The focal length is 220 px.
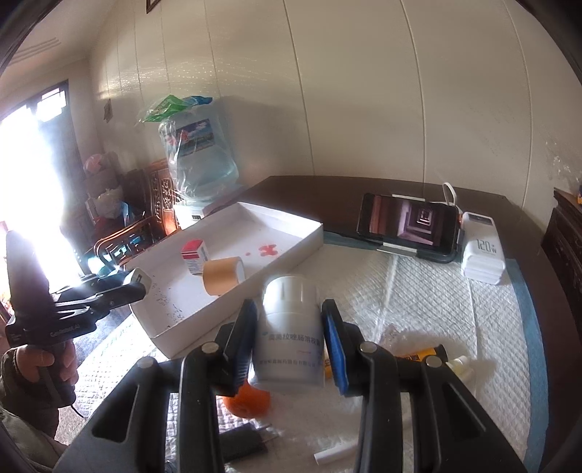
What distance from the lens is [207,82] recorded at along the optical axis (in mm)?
767

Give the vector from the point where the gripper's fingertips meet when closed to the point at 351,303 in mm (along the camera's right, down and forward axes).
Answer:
(75, 33, 128)

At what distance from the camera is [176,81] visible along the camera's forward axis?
833mm

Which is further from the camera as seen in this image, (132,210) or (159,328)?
(132,210)

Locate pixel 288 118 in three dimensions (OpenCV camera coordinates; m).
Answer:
(0.000, -0.457, 0.711)

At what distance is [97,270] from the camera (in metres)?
1.234

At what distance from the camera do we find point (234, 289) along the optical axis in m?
0.257

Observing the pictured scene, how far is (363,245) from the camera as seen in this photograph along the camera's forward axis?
35.3 cm

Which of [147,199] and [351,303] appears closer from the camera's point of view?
[351,303]

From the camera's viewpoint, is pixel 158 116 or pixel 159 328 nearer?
pixel 159 328

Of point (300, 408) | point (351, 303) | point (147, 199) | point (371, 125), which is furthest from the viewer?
point (147, 199)

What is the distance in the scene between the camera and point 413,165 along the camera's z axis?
1.926 feet

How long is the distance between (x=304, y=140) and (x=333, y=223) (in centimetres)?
45.2

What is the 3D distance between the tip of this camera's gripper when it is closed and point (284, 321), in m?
0.030

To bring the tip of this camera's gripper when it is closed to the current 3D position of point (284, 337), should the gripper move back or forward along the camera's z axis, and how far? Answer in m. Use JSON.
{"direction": "back", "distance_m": 0.036}

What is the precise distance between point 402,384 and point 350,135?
2.381 ft

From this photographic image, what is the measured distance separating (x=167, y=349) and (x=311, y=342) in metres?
0.206

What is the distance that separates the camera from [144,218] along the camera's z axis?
4.573 feet

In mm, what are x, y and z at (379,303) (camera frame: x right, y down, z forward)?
(108, 69, 247)

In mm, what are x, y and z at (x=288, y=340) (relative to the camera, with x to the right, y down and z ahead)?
(0, 42, 92)

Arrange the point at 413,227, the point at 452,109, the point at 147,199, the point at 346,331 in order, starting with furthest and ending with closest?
the point at 147,199, the point at 452,109, the point at 413,227, the point at 346,331

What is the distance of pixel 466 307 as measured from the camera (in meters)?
0.204

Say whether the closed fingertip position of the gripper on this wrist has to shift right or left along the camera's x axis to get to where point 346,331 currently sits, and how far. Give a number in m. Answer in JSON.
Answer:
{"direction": "right", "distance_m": 0.024}

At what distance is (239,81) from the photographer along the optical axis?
704 millimetres

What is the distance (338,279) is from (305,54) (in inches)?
28.34

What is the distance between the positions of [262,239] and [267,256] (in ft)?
0.191

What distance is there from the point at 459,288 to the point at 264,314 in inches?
10.69
